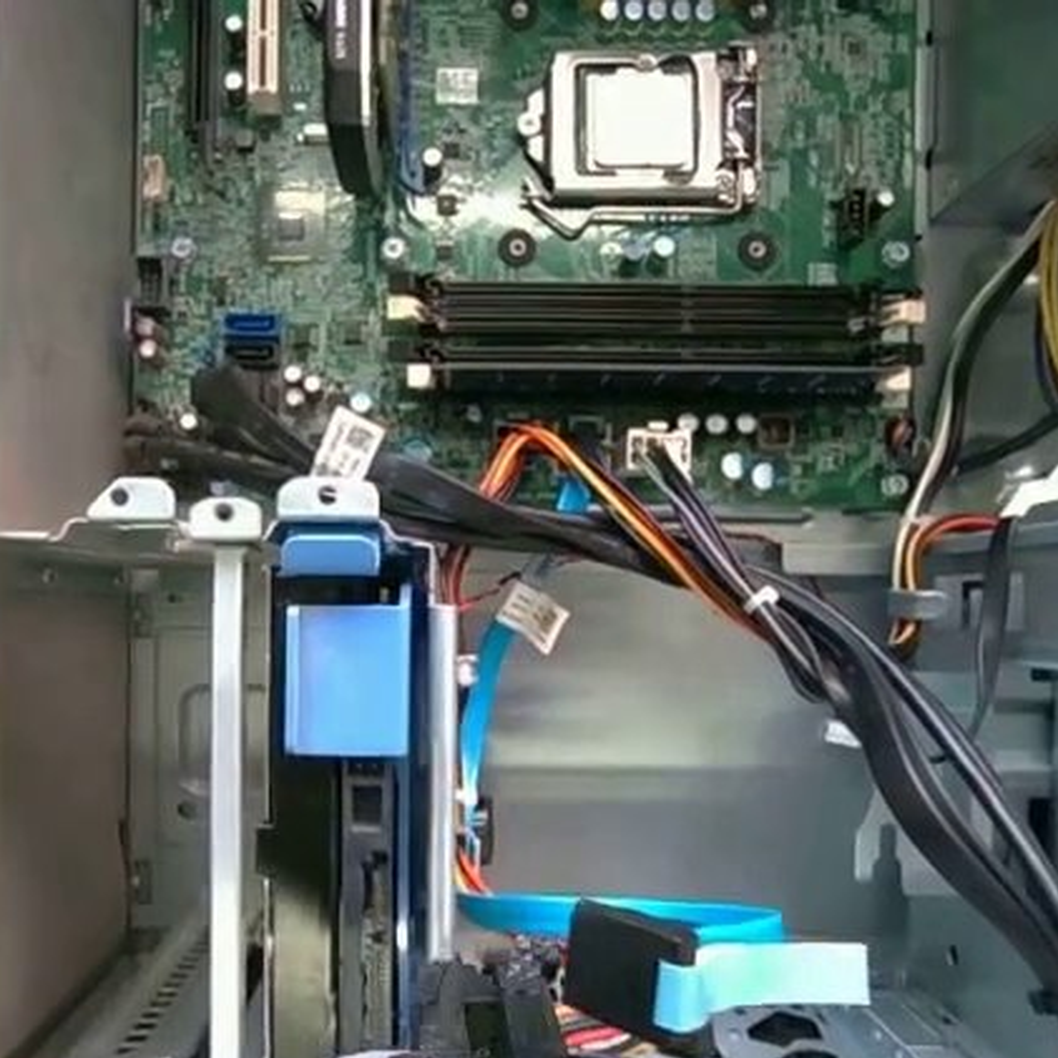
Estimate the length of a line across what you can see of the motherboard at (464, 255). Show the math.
Physical size: about 24.4 cm
Opposite edges: (136, 255), (916, 255)
Size in the image = 916 - 136 = 780 px
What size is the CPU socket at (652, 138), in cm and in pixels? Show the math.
Physical size: about 7.3 cm
Opposite edges: (524, 142), (757, 135)
Size in the image = sqrt((757 - 524)^2 + (142 - 135)^2) = 233 px
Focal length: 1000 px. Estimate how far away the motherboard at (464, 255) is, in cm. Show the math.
Depth = focal length * physical size / size in the image = 1000 * 24.4 / 780 = 31.3 cm
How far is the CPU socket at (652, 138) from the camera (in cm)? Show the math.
Depth = focal length * physical size / size in the image = 1000 * 7.3 / 233 = 31.3 cm
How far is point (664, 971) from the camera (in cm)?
16.2
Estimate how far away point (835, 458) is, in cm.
31.2
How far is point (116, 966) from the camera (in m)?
0.280
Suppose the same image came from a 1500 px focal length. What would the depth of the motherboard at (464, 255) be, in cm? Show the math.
Depth = focal length * physical size / size in the image = 1500 * 24.4 / 780 = 46.9 cm
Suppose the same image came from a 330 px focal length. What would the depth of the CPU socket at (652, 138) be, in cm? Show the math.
Depth = focal length * physical size / size in the image = 330 * 7.3 / 233 = 10.3 cm
